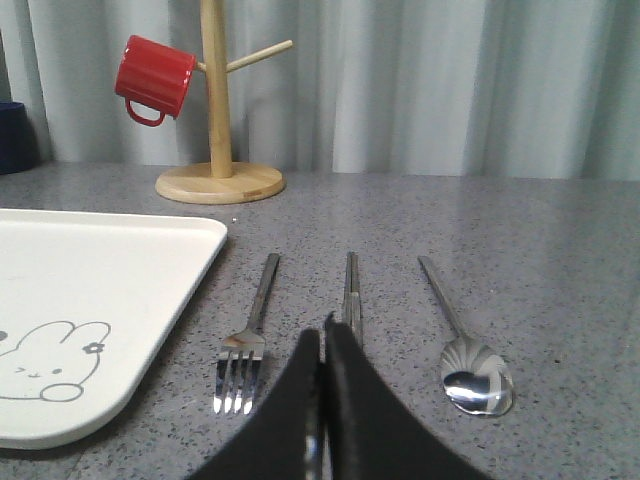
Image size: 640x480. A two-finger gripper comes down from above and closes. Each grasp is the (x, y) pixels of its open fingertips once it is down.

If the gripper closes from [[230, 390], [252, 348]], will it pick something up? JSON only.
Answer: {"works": false, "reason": "too_narrow"}

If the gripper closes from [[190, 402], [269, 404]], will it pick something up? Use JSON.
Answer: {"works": false, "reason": "slips"}

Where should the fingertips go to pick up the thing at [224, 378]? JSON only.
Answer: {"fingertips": [[200, 367], [282, 370]]}

